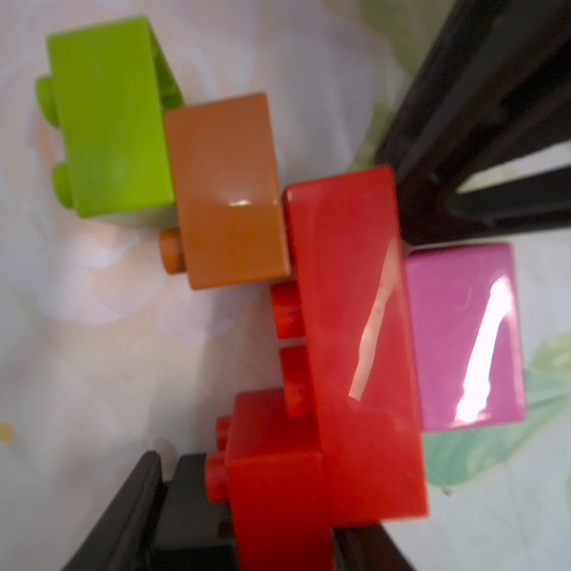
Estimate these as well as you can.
- How far do the fingertips need to slide left or right to match up with the lime-green brick at x=112, y=118? Use a full sentence.
- Compared with the fingertips, the lime-green brick at x=112, y=118 sits off to the side by 2.6 cm left.
- Camera distance of the black brick at x=188, y=515? Use a full sentence.
- The estimated depth of the black brick at x=188, y=515 from the camera is 7.8 cm.
- How far is the pink brick at x=463, y=336 from me, looking through this camera? Use a full sentence.
- The pink brick at x=463, y=336 lies at roughly 6.8 cm from the camera.
- What planar nudge makes the fingers point straight at the pink brick at x=463, y=336? Use a full sentence.
- Lining up the fingers on the pink brick at x=463, y=336 means moving them 4.6 cm right and 4.8 cm up.
- Report the depth value at the long red brick at x=356, y=408. Use a full sentence.
- The range from the camera to the long red brick at x=356, y=408 is 6.6 cm.
- How far does the arm still need to advance before the fingertips are even with the lime-green brick at x=112, y=118? Use a full sentence.
- The approach depth from the fingertips to the lime-green brick at x=112, y=118 is about 1.3 cm.
- Report the horizontal and vertical correction that brings the gripper in line with the long red brick at x=356, y=408. Use a full sentence.
- Getting the TCP in line with the long red brick at x=356, y=408 takes 2.3 cm right and 3.7 cm up.
